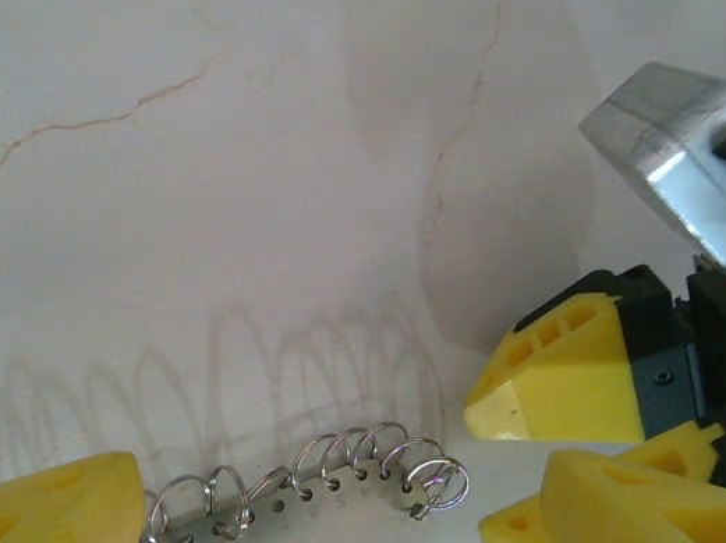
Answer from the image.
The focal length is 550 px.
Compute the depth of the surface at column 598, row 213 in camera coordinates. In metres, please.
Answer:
0.25 m
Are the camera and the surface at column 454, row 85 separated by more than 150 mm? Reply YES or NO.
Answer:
YES
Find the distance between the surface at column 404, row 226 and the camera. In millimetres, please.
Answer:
219 mm
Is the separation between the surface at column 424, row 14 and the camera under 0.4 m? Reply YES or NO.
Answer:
YES
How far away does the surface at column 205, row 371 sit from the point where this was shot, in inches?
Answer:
7 in
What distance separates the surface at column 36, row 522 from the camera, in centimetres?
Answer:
7 cm
